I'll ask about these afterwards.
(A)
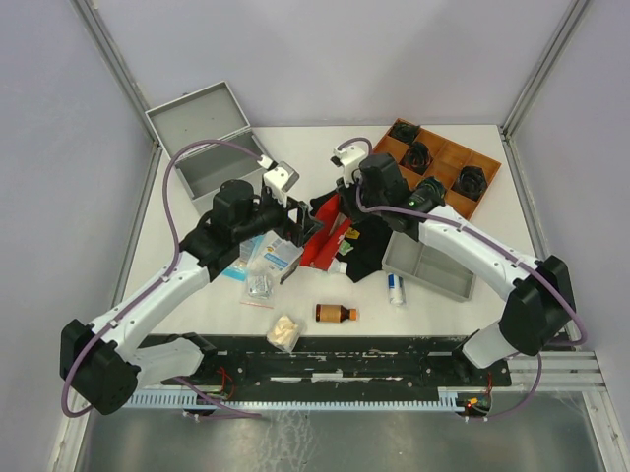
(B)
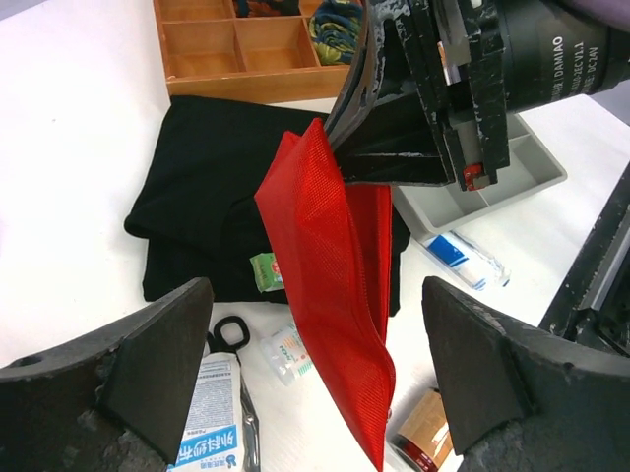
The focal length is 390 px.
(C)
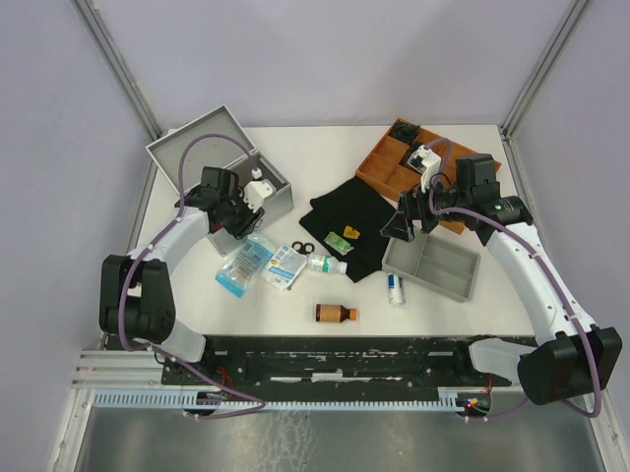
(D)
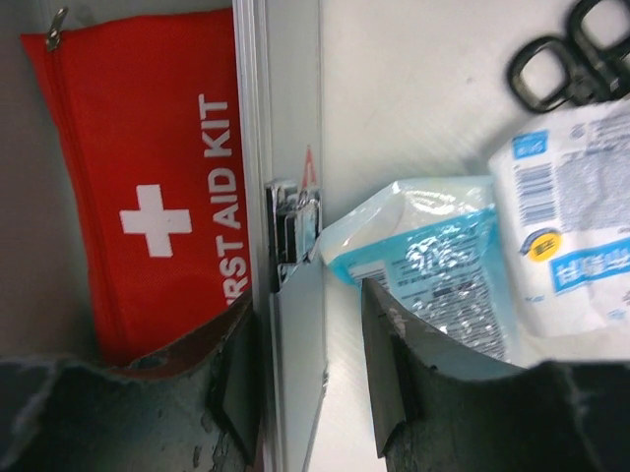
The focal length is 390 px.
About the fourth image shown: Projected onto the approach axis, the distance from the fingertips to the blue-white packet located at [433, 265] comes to 4 centimeters.
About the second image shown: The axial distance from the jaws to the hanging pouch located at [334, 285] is 1 centimeter.
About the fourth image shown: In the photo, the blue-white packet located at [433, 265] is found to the right of the gripper.
